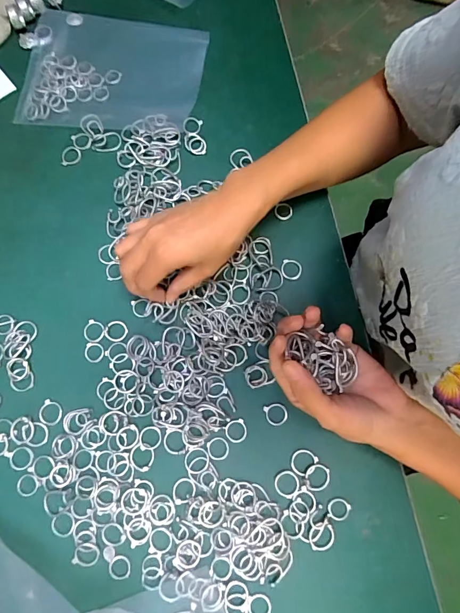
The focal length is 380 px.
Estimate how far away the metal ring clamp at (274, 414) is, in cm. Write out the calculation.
Endpoints: (264, 414), (288, 414)
Real size ~ 2.2 cm
Size in pixels = 288 - 264 = 24 px
Depth = focal length * real size / size in pixels = 380 * 2.2 / 24 = 34.8 cm
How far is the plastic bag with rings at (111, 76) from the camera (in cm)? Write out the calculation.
Endpoints: (28, 65), (198, 90)
Real size ~ 19.6 cm
Size in pixels = sqrt((198 - 28)**2 + (90 - 65)**2) = 172 px
Depth = focal length * real size / size in pixels = 380 * 19.6 / 172 = 43.3 cm
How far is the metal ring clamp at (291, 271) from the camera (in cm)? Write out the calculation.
Endpoints: (291, 259), (291, 281)
Real size ~ 2.2 cm
Size in pixels = 281 - 259 = 22 px
Depth = focal length * real size / size in pixels = 380 * 2.2 / 22 = 38.0 cm
